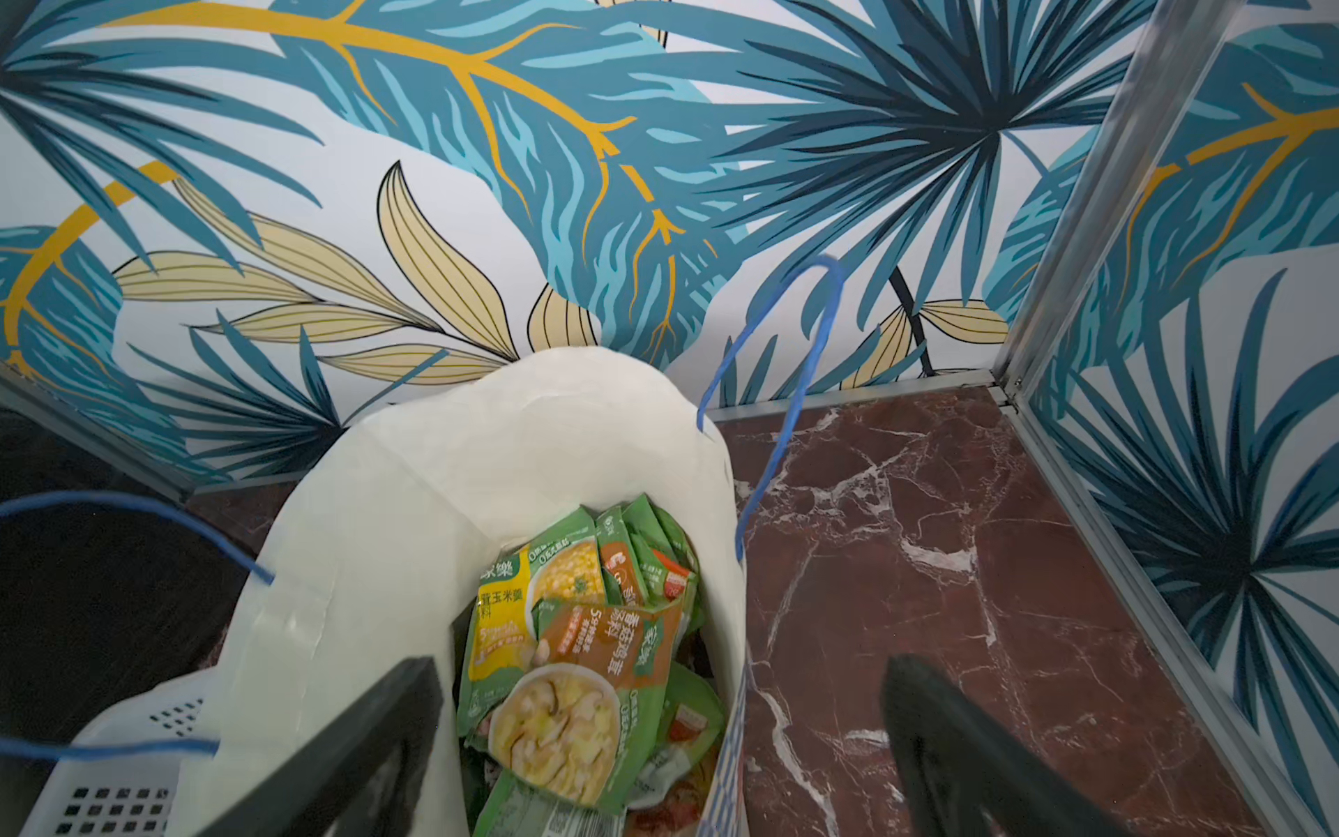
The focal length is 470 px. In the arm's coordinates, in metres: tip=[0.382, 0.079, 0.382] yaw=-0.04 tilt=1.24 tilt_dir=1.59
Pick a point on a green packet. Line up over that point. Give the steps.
Green packet: at (694, 710)
Going straight down, the gripper lands at: (714, 780)
Error right in the image ≈ -0.024 m
Error up in the image ≈ 0.058 m
Image right, in the arm's axes = (cos(yaw), sin(yaw)) = (cos(-0.04), sin(-0.04)) = (0.999, -0.040)
Image up, in the arm's axes = (-sin(yaw), cos(yaw)) = (0.040, 0.999)
Move = error right · image right + error up · image up = -0.024 · (0.999, -0.040) + 0.058 · (0.040, 0.999) = (-0.022, 0.059) m
Goal = tip + move = (0.382, 0.079) + (-0.022, 0.059) = (0.360, 0.138) m
Distance to move = √((-0.022)² + 0.059²) = 0.063 m
Lined up before the move (within 0.02 m)? 0.063 ≥ 0.02, so no
